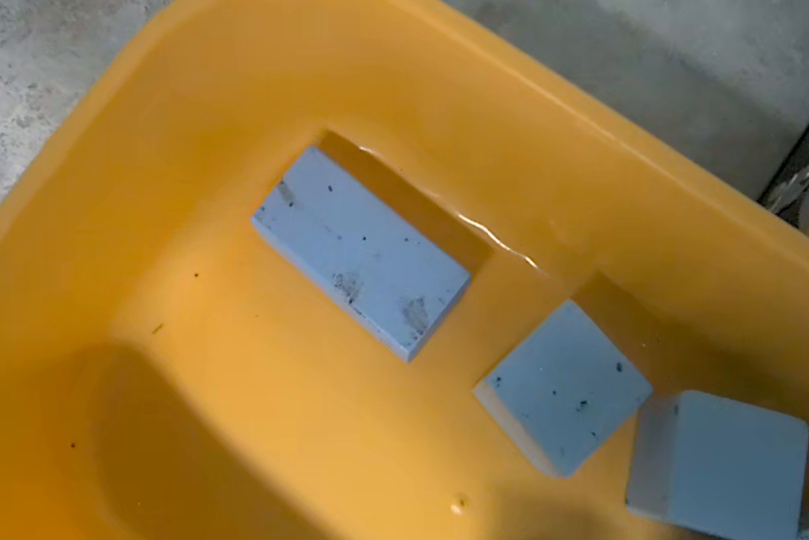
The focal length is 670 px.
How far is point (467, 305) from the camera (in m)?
0.195
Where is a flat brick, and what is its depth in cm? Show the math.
Location: (361, 262)
Endpoints: (277, 185), (441, 320)
Apparent size = sqrt((441 - 277)**2 + (320 - 185)**2) = 212 px
Real size ~ 5.8 cm
Depth = focal length * real size / apparent size = 670 * 5.8 / 212 = 18.3 cm
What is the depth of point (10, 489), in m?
0.171
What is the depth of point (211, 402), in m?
0.196
